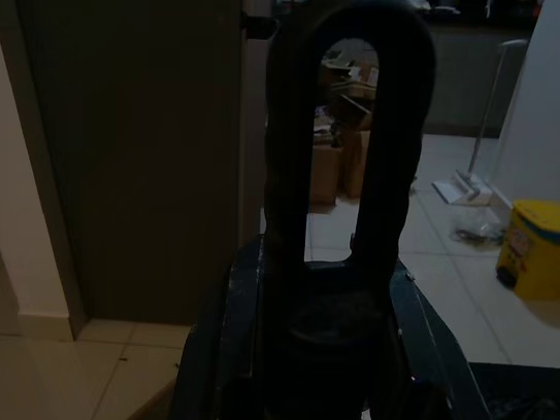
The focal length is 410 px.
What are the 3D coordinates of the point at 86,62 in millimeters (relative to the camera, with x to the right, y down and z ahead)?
(-416, -317, 870)

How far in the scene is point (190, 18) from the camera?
0.82 metres

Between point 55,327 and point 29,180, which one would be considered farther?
point 55,327

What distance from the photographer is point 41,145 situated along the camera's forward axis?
0.94m

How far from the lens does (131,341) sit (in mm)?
1181

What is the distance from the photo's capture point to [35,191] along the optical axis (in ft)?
3.11

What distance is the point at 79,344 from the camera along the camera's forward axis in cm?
115.6

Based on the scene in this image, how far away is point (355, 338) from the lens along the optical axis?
72 millimetres

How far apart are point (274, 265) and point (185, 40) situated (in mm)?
873

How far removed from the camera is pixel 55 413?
3.183 ft

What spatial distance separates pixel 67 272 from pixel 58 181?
0.26 m

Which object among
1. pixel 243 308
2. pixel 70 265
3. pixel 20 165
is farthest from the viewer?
pixel 70 265

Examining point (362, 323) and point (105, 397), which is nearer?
point (362, 323)

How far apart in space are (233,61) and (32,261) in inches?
28.33

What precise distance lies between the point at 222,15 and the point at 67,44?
0.34 meters

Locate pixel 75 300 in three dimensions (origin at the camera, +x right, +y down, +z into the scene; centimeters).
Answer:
(-57.2, 25.3, 115.6)

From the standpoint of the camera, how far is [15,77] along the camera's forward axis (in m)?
0.84
